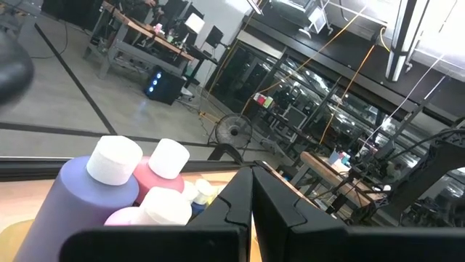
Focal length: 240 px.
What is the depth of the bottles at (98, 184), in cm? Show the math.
Physical size ~ 9.2 cm
Edge pixels: (25, 238), (142, 152)
Size in pixels = sqrt((142 - 25)**2 + (238 - 152)**2) = 145 px
Distance = focal length * physical size / size in pixels = 240 * 9.2 / 145 = 15.2 cm
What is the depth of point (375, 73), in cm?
396.2
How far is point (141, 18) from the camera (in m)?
3.329
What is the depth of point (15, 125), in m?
1.595
